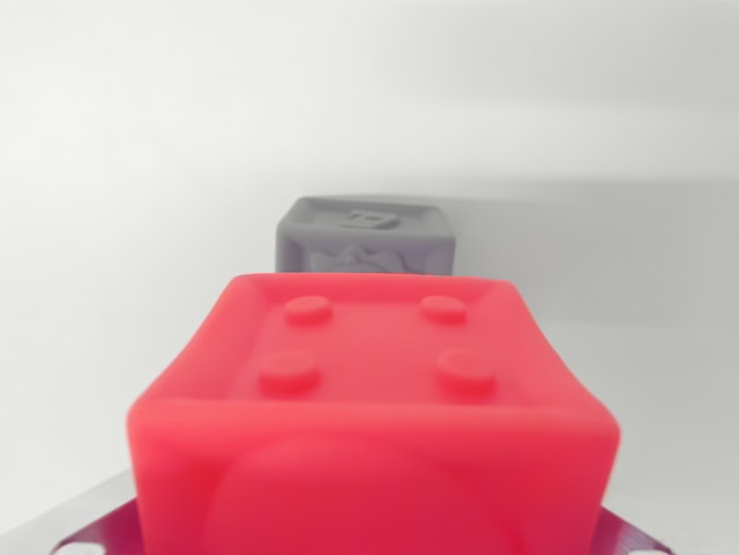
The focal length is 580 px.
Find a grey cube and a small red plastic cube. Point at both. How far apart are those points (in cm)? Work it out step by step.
Grey cube: at (327, 234), depth: about 17.4 cm
Small red plastic cube: at (325, 471), depth: about 6.8 cm
Gap across the image: about 3.7 cm
Depth gap = 17.4 - 6.8 = 10.6 cm
Straight-line distance = sqrt(gap across the image^2 + depth gap^2) = sqrt(3.7^2 + 10.6^2) = 11.2 cm
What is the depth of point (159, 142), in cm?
21.6
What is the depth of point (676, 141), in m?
0.218
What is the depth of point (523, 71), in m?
0.210
